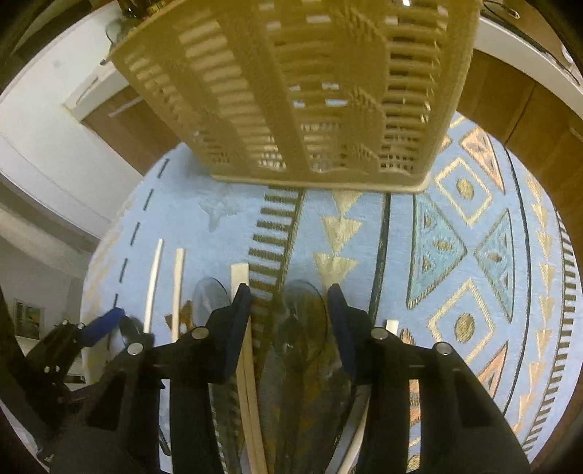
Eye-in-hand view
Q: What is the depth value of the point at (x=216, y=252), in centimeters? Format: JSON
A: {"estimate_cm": 16.2}
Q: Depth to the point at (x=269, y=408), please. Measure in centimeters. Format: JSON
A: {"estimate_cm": 11.3}
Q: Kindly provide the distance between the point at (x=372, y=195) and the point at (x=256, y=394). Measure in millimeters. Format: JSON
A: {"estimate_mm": 155}
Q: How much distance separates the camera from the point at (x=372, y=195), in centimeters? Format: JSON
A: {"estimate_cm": 14.7}
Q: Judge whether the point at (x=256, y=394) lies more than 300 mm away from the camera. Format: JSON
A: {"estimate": false}
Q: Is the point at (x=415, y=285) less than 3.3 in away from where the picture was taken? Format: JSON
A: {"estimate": false}
